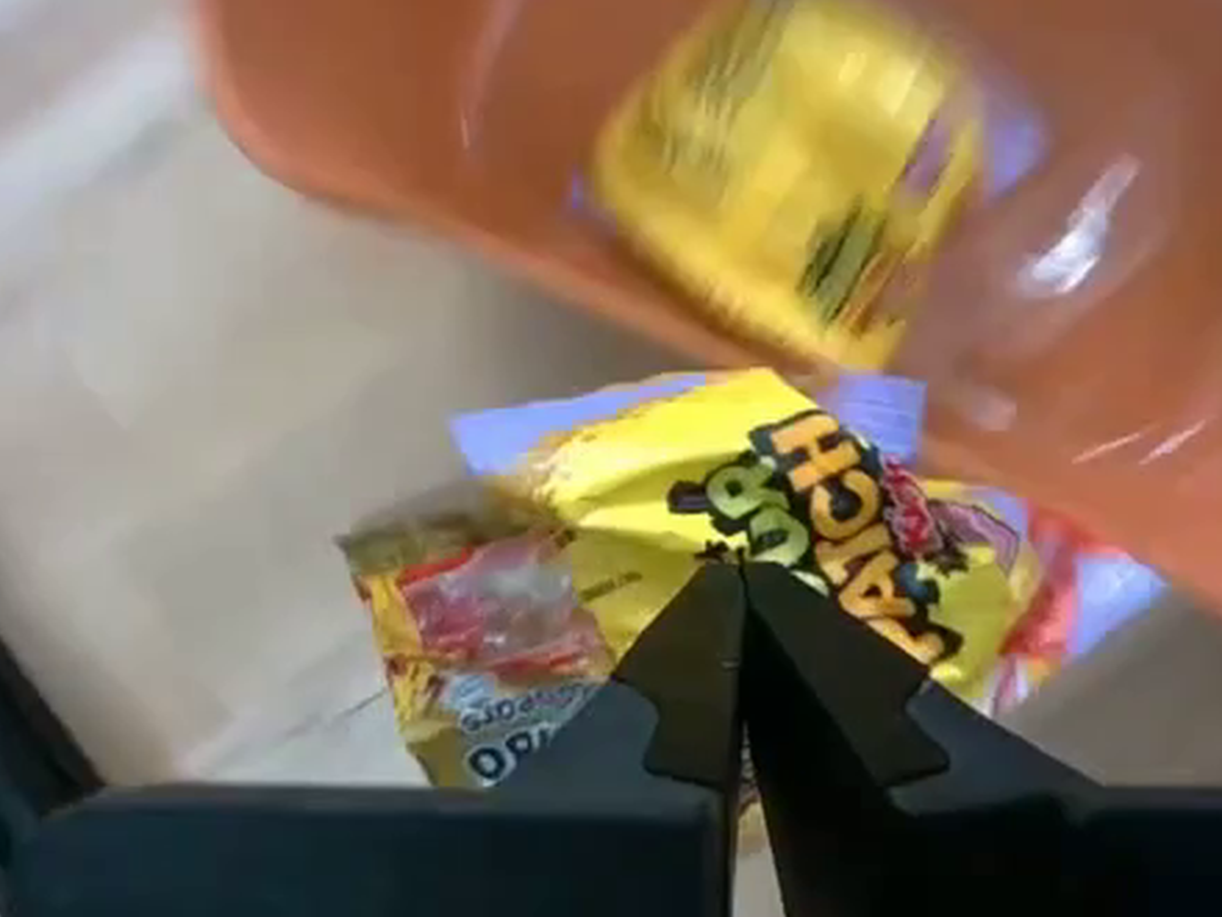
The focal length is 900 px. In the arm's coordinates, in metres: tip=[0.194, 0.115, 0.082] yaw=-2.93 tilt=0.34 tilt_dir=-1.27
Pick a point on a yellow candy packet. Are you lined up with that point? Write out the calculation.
Yellow candy packet: pixel (815, 529)
Spot straight below the gripper: (727, 532)
Error right in the image ≈ 0.009 m
Error up in the image ≈ 0.008 m
Image right, in the arm's axes = (cos(yaw), sin(yaw)) = (cos(-2.93), sin(-2.93)) = (-0.978, -0.210)
Image up, in the arm's axes = (-sin(yaw), cos(yaw)) = (0.210, -0.978)
Move = error right × image right + error up × image up = 0.009 × (-0.978, -0.210) + 0.008 × (0.210, -0.978) = (-0.007, -0.010) m
Target = tip + move = (0.194, 0.115) + (-0.007, -0.010) = (0.187, 0.105) m
Distance to move = √((-0.007)² + (-0.010)²) = 0.012 m
Lined up (within 0.02 m)? 0.012 < 0.02, so yes
